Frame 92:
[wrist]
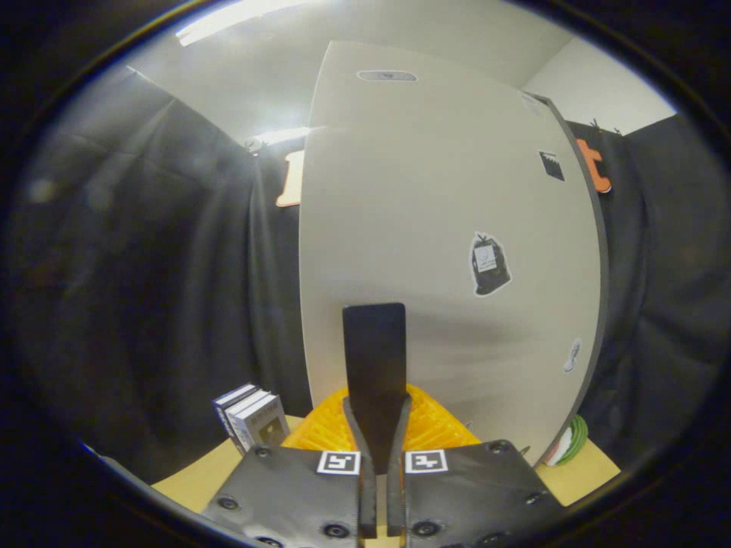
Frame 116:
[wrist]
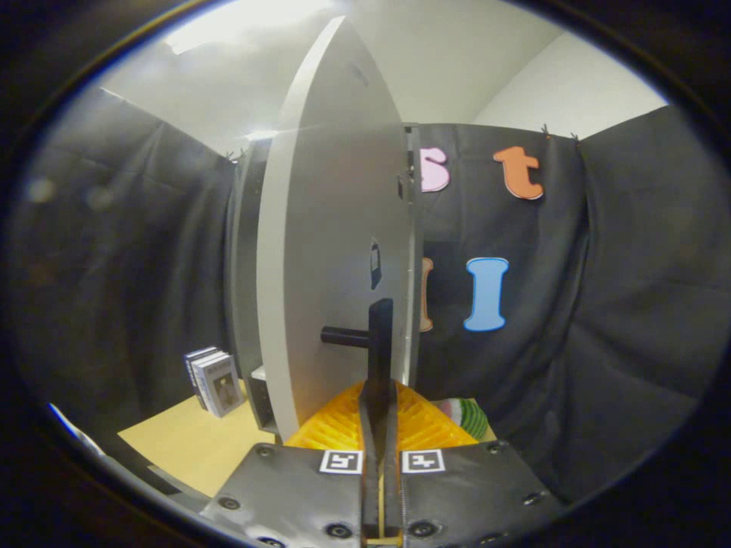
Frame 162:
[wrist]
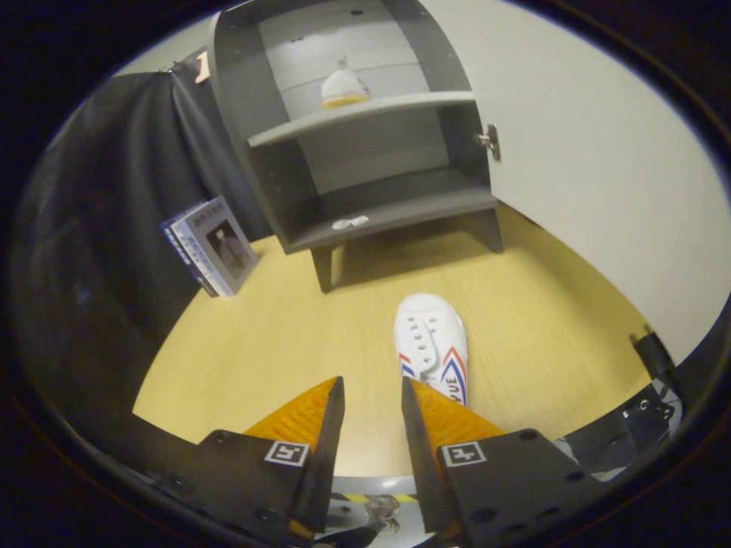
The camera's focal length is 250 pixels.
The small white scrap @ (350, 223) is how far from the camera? 397 mm
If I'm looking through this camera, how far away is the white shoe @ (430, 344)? 239 mm
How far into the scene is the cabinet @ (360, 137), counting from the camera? 523 mm
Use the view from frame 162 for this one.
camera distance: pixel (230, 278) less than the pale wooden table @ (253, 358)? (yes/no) no
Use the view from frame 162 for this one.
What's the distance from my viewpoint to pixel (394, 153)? 553 mm
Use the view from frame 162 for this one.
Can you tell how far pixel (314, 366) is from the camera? 333 mm
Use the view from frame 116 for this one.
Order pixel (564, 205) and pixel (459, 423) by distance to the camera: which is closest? pixel (459, 423)
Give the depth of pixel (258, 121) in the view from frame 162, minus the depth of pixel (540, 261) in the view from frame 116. -449 mm
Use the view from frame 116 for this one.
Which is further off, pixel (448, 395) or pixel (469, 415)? pixel (448, 395)
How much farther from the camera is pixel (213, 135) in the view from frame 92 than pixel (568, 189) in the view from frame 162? 532 mm
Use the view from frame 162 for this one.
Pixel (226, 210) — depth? 567 mm
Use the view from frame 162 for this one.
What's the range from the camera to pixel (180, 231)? 447 mm
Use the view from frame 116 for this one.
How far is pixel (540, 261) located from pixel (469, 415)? 671 mm
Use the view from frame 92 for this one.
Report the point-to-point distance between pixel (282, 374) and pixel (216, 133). 1107 mm
